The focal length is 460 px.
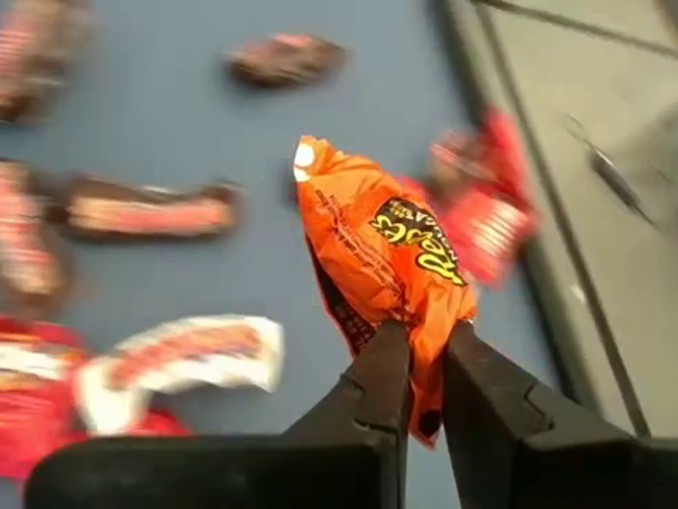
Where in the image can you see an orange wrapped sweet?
[376,248]

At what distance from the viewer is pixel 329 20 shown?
0.410 m

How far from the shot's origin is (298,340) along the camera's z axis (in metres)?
0.291

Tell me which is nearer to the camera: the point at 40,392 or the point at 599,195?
the point at 40,392

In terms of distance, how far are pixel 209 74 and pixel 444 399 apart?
12.64 inches

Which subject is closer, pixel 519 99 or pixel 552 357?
pixel 552 357

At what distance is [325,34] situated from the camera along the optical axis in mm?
401

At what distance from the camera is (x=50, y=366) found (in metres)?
0.235

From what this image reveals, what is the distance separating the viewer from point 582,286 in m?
1.600

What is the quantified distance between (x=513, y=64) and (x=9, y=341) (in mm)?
2162

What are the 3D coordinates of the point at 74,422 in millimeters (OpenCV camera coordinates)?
(-127, 81, 232)

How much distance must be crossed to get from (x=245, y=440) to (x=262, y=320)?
23.3 centimetres

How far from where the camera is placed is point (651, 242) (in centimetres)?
185.1

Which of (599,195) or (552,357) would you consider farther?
(599,195)

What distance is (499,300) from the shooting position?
357mm

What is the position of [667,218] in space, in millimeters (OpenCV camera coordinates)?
(1516, -167, 1961)

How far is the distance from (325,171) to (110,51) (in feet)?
0.895

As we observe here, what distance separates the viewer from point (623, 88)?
2255mm
